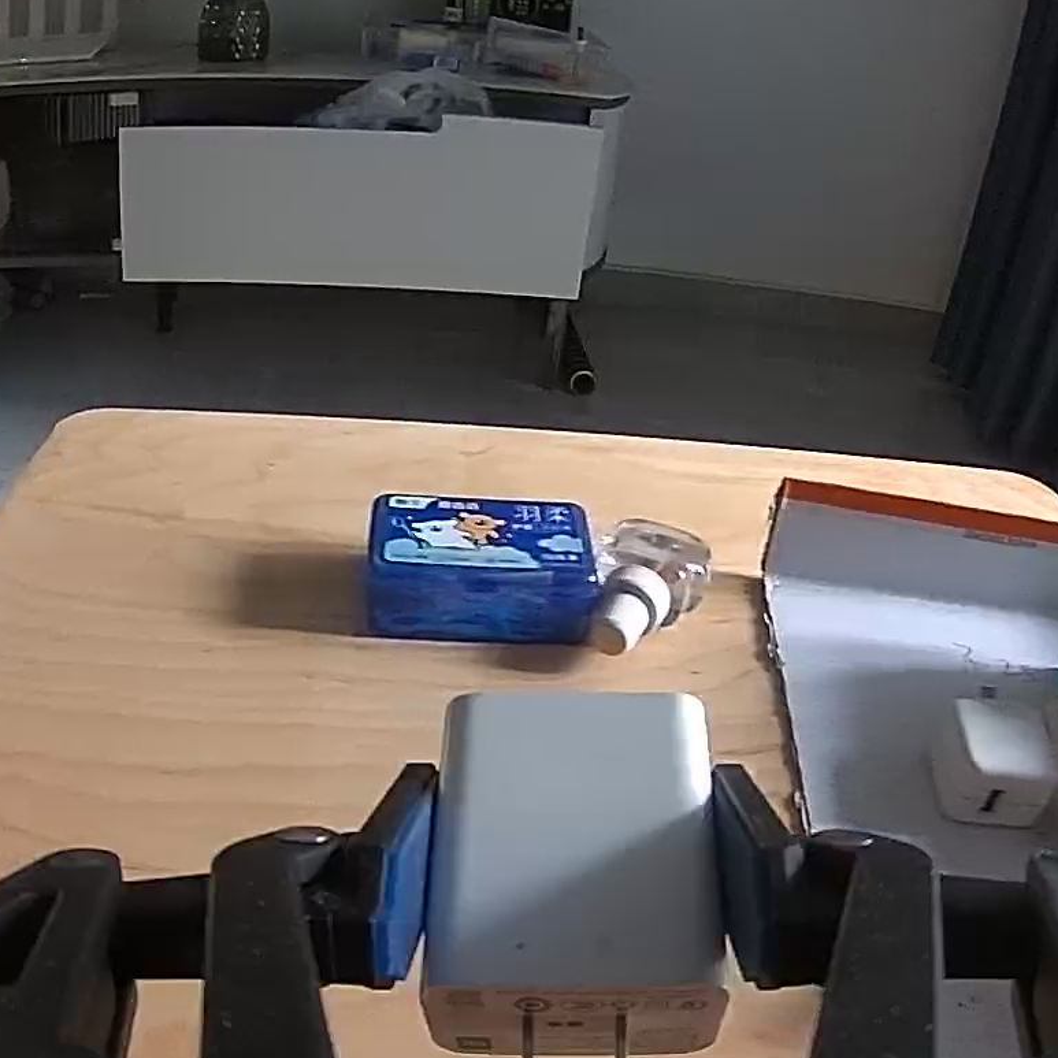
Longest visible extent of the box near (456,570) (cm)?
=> 8.6 centimetres
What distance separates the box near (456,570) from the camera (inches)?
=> 15.0 inches
